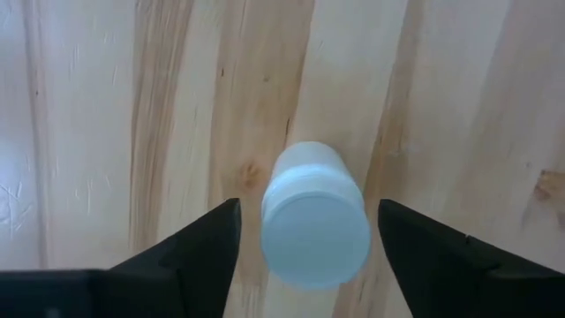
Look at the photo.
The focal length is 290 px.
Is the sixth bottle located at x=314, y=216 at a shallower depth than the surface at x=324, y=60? Yes
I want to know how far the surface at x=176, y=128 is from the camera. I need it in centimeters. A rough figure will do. About 15 cm
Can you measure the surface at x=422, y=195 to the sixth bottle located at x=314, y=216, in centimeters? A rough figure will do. About 10 cm
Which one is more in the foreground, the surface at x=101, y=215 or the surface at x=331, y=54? The surface at x=331, y=54
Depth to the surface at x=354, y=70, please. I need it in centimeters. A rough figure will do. About 14 cm
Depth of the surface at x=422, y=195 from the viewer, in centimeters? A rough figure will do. About 15 cm
